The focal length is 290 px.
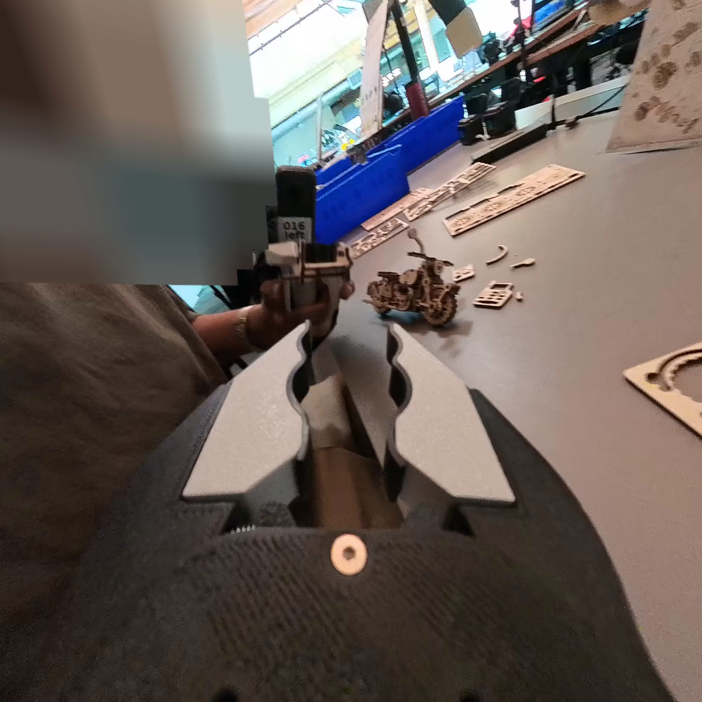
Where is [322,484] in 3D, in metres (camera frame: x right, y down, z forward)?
(-0.022, 0.103, 0.227)

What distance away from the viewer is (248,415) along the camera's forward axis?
8.2 cm

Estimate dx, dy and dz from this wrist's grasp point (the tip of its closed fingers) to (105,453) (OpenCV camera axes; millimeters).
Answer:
(-139, 72, 14)

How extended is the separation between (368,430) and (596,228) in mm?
289

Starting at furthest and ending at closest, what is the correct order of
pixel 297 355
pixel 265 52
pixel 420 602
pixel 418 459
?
pixel 265 52 → pixel 297 355 → pixel 418 459 → pixel 420 602

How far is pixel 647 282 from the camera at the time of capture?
209 millimetres

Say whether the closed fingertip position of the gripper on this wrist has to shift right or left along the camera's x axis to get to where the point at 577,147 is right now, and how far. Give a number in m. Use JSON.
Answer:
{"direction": "right", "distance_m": 0.341}

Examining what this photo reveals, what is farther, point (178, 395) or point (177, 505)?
point (178, 395)

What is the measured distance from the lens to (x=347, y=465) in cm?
22.9

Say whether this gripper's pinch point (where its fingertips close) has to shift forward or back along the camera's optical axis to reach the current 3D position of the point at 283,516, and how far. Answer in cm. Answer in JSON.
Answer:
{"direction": "back", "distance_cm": 9.5}

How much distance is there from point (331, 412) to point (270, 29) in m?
7.117

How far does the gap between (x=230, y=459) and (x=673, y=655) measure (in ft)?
0.518

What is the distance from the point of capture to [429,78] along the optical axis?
420.0cm

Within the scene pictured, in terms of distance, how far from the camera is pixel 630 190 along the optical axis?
29.8 centimetres

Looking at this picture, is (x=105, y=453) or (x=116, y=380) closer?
(x=105, y=453)

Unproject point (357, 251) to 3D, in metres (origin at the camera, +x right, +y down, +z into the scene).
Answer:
(0.013, -0.197, 0.583)

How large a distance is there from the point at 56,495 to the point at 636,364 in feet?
1.082

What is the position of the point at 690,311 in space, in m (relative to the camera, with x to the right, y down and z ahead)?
(0.206, -0.024, 0.179)

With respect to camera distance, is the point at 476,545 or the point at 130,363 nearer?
the point at 476,545

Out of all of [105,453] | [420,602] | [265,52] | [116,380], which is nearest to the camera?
[420,602]

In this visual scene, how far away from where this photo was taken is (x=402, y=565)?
0.160 ft

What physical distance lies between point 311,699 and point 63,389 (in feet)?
0.651

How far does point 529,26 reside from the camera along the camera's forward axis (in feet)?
7.609

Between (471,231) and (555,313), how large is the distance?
8.83 inches

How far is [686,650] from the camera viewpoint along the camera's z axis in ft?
0.319

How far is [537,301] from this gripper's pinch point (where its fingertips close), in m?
0.186

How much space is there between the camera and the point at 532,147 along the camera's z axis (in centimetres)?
54.4
